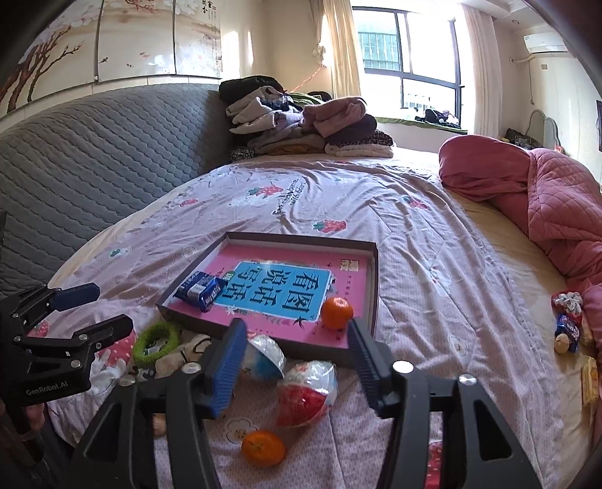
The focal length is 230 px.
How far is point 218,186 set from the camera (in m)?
0.787

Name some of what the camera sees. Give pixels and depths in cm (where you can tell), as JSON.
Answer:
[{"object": "blue foil egg", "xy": [263, 357], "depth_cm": 20.0}, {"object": "blue snack packet", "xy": [201, 292], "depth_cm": 31.6}, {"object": "red foil egg", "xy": [307, 391], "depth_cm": 17.0}, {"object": "orange", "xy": [337, 313], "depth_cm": 26.3}, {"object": "shallow dark-rimmed tray", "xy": [301, 240], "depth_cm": 42.8}, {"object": "pink quilt", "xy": [546, 196]}]

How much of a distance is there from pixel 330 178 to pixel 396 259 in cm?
47.5

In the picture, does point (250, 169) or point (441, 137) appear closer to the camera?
point (250, 169)

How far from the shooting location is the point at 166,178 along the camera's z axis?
892mm

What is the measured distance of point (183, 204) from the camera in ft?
2.247

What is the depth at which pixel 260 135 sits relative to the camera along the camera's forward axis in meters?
1.247

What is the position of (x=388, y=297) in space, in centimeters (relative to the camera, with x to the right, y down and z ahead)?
(13.0, 5.0, 31.8)

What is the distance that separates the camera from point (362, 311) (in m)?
0.295

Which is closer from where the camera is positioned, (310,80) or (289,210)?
(289,210)

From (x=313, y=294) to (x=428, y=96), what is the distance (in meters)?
3.613

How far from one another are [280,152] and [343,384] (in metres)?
1.312

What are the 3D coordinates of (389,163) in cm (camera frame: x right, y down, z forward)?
(42.8, -47.1, 96.1)

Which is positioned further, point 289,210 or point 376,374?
point 289,210

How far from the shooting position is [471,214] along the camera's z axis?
0.523 meters

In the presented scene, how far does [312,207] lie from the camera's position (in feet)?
1.923

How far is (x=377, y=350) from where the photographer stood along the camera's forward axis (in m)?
0.088

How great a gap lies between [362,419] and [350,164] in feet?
2.984
